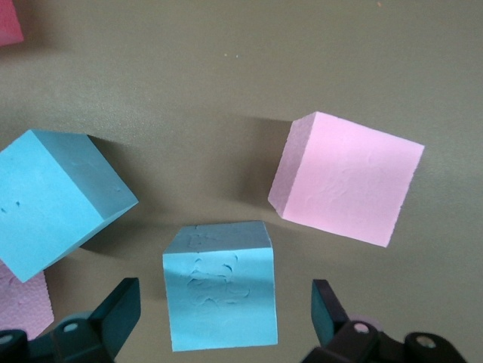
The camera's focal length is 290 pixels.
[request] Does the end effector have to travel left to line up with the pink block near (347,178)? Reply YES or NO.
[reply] NO.
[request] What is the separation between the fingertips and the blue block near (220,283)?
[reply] Around 0.9 centimeters.
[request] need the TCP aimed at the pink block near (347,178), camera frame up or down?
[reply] Up.
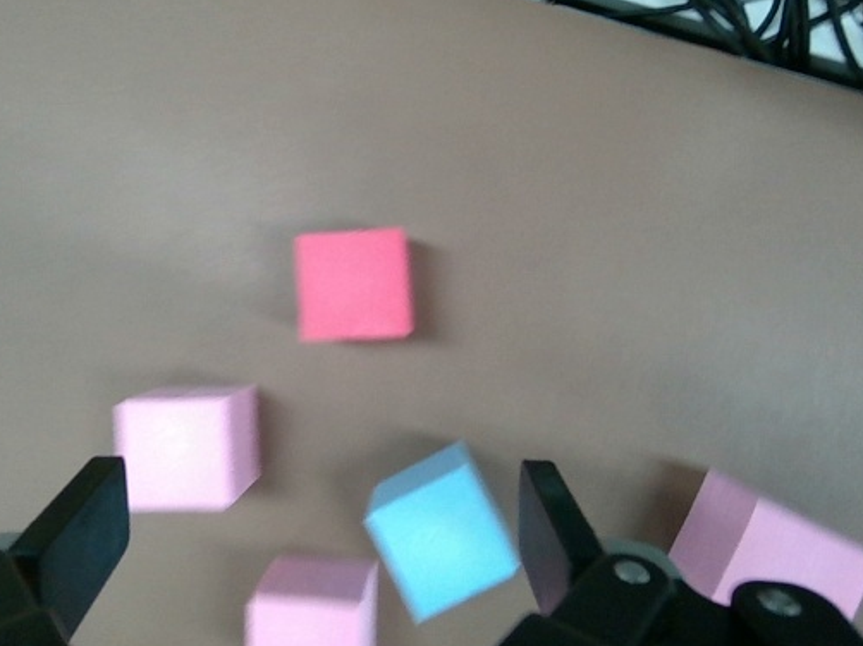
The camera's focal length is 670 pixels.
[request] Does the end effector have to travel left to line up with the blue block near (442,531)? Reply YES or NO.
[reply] NO.
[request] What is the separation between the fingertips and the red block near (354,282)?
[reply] Around 20.7 centimeters.
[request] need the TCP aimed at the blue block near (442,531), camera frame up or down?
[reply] Down.
